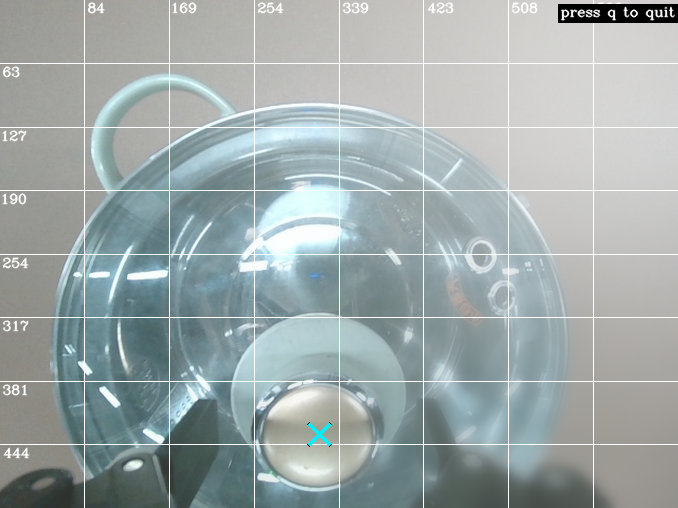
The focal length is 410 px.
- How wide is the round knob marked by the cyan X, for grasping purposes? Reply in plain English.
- 3.8 centimetres or so.
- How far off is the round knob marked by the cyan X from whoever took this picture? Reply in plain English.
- The round knob marked by the cyan X sits about 13.9 centimetres away.
